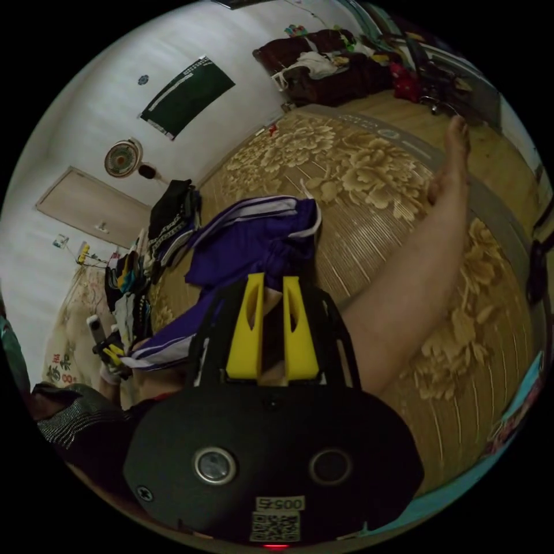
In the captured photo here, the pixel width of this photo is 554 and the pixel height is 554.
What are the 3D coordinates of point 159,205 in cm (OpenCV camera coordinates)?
(-59.7, -37.6, 62.4)

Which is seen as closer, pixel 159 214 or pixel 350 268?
pixel 350 268

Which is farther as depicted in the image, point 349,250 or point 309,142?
point 309,142

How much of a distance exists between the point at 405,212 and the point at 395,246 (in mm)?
92

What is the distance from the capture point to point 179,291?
63.6 cm

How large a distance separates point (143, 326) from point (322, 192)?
105.9 cm

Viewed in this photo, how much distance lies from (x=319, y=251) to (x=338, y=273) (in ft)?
0.223

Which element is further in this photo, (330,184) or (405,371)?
(330,184)

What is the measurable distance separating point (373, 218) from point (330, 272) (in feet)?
0.528

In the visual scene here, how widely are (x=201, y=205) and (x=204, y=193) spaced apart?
0.339ft

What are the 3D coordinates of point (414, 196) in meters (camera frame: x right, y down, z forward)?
(0.318, -0.199, 0.268)

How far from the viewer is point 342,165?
37.7cm

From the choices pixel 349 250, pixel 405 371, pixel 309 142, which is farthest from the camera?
pixel 309 142

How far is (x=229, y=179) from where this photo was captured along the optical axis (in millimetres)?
674

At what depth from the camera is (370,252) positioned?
0.993ft

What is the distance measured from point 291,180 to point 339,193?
0.173m

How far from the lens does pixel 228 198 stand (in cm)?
62.2

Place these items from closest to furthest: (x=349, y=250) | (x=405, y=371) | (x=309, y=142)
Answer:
(x=405, y=371), (x=349, y=250), (x=309, y=142)

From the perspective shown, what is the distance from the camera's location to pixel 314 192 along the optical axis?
15.81 inches

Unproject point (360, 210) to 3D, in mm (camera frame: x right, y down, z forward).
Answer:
(189, -165, 329)

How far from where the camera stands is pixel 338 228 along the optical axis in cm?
34.7

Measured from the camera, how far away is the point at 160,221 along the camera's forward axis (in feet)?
1.961

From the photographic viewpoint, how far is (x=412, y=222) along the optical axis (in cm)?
26.4
